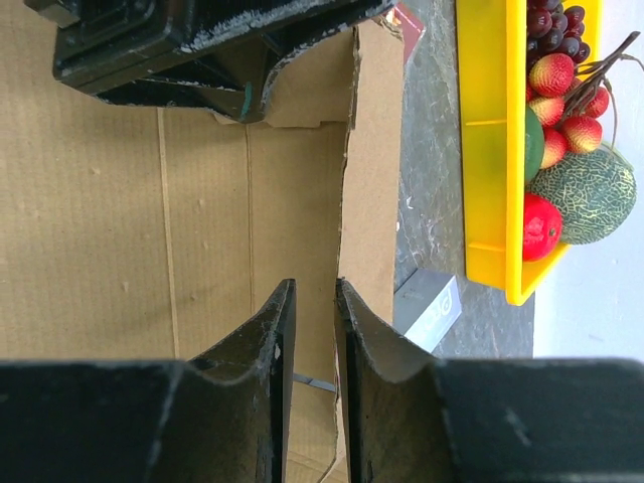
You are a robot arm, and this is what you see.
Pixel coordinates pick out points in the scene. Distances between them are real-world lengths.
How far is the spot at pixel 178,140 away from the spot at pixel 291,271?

Approximately 8.8 cm.

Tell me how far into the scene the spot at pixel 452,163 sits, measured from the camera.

Approximately 38.6 cm.

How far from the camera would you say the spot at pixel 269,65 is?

Approximately 12.3 cm.

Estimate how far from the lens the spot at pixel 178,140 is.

Approximately 19.3 cm.

